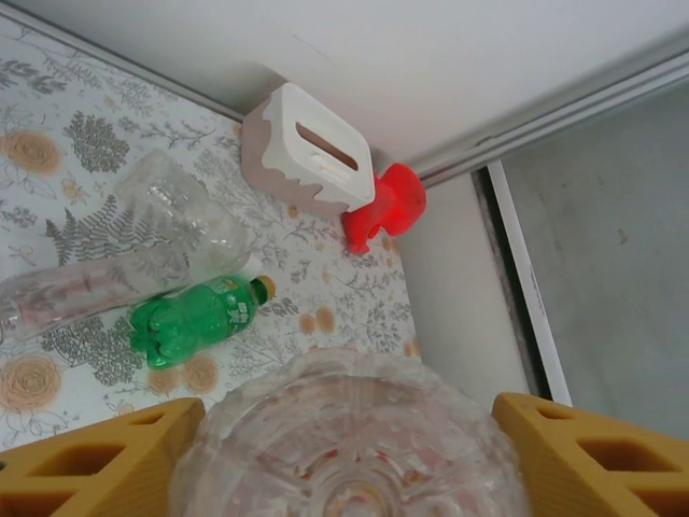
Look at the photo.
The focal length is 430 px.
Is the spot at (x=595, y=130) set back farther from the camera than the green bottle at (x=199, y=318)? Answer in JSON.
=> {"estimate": true}
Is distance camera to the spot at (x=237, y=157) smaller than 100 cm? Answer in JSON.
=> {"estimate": true}
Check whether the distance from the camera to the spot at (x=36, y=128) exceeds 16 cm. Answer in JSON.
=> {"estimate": true}
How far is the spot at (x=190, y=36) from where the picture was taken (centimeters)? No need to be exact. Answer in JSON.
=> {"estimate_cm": 50}
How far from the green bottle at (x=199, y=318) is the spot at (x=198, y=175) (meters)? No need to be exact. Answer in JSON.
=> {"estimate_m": 0.20}
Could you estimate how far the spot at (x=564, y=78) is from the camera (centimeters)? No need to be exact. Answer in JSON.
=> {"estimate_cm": 71}
